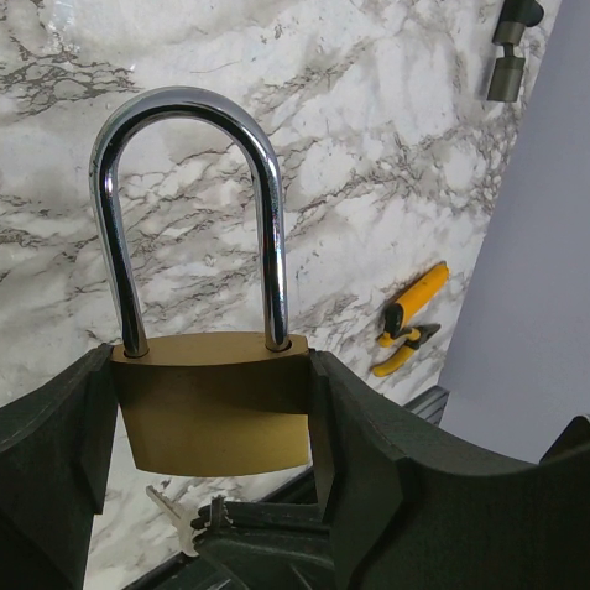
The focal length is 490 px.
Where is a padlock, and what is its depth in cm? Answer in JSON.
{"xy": [213, 401], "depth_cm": 14.0}
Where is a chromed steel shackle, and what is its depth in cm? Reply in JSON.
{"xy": [170, 102], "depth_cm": 11.3}
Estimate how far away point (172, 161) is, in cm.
27.3
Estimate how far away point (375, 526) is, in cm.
7.2
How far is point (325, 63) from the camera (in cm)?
32.7
